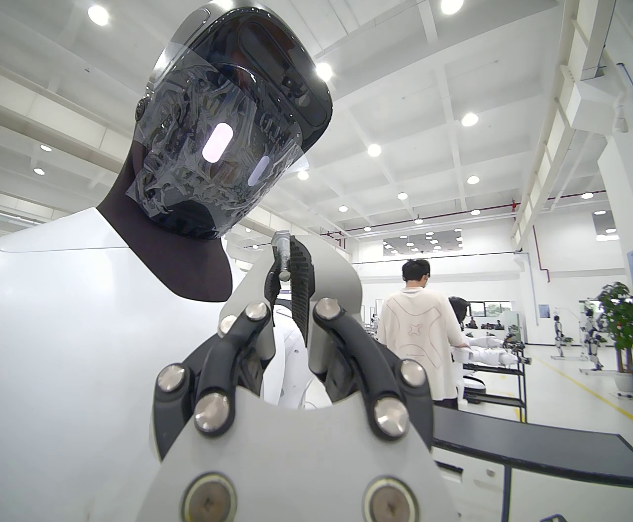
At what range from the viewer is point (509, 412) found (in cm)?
194.3

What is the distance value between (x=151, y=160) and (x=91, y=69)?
15.081 ft

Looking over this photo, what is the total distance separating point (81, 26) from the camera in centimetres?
252.3

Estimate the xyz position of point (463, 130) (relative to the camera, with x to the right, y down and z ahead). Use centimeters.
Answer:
(252.0, -195.7, 352.2)

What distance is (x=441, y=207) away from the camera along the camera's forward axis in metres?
5.370

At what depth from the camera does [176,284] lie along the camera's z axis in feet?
0.679

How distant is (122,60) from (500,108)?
5.220 metres

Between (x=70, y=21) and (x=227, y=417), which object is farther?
(x=70, y=21)

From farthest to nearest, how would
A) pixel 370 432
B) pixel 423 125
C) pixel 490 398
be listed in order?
pixel 423 125 → pixel 490 398 → pixel 370 432

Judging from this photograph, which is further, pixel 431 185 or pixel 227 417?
pixel 431 185

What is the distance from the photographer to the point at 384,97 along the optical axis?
323.8cm

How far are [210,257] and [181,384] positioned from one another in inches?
8.38

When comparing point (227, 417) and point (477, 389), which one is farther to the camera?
point (477, 389)

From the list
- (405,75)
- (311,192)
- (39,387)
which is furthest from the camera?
(311,192)

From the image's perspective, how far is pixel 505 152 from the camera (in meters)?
3.701

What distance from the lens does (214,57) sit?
17.6 centimetres

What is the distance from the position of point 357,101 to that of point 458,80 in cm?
134.3

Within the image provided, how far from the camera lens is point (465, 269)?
5.049 meters

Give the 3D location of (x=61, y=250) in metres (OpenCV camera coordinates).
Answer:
(-0.187, -0.004, 0.178)

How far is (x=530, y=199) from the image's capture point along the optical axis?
4.040 m

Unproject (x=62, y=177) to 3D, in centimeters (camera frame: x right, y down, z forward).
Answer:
(-456.6, -148.2, 432.8)

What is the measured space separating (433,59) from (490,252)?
4.179m

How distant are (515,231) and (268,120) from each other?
6341 mm
